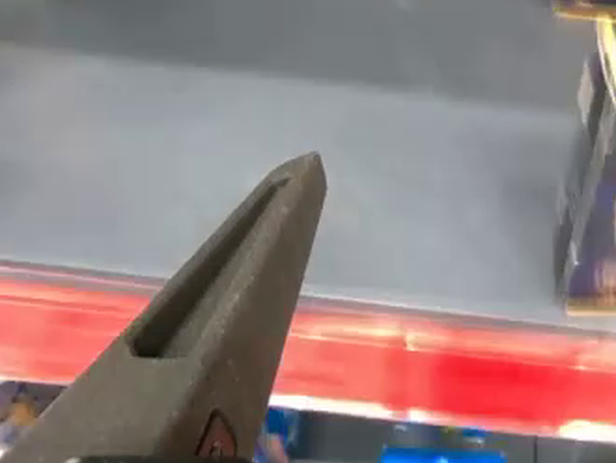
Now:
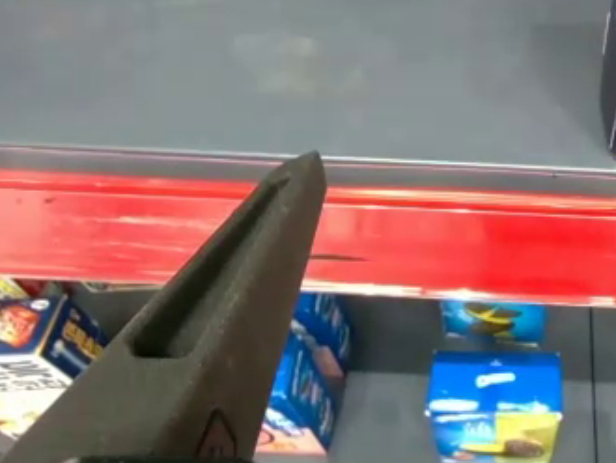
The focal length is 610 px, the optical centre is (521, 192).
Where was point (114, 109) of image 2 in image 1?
[134, 237]
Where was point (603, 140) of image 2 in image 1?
[553, 296]
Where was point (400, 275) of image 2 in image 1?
[372, 401]
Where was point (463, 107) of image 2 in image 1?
[438, 257]
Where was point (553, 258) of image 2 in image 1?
[505, 394]
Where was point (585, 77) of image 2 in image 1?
[542, 235]
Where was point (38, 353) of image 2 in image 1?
out of view
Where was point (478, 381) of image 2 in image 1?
out of view
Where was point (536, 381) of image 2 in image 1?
out of view
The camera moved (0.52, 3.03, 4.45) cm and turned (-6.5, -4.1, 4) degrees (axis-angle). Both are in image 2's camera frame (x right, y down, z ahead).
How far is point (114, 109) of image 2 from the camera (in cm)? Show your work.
In image 1: (134, 237)
Lens distortion: small
Without the rotation = (134, 237) rotated by (6.5, 4.1, -4) degrees = (196, 192)
Disparity in y = 192 - 109 = 83 px
Pixels from centre = 192 - 192 = 0 px
Depth = (focal length * move down - pixels from centre * move ahead) / disparity = (610 * 3.03 - 0 * 4.45) / 83 = (1848.3 - 0) / 83 = 1848.3 / 83 = 22.3 cm
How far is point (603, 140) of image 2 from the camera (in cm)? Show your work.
In image 1: (553, 296)
Lens distortion: small
Without the rotation = (553, 296) rotated by (6.5, 4.1, -4) degrees = (601, 222)
Disparity in y = 222 - 140 = 82 px
Pixels from centre = 222 - 192 = 30 px
Depth = (focal length * move down - pixels from centre * move ahead) / disparity = (610 * 3.03 - 30 * 4.45) / 82 = (1848.3 - 133.5) / 82 = 1714.8 / 82 = 20.9 cm
